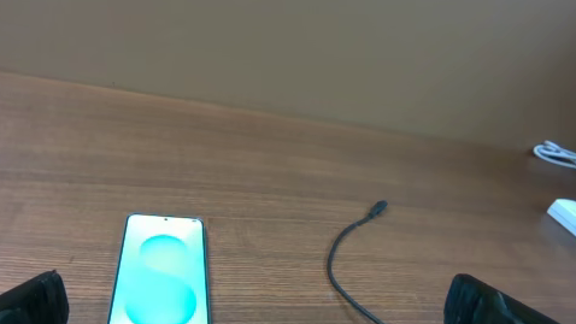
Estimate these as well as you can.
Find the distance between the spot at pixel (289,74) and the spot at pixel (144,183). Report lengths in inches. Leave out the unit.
12.5

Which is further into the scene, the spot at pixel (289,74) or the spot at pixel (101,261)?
spot at pixel (289,74)

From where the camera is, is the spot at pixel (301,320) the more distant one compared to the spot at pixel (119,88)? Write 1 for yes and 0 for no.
0

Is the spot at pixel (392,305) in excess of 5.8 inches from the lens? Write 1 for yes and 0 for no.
1

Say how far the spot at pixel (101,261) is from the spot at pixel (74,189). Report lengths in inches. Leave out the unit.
3.9

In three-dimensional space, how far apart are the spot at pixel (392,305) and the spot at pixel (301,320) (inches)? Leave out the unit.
3.7

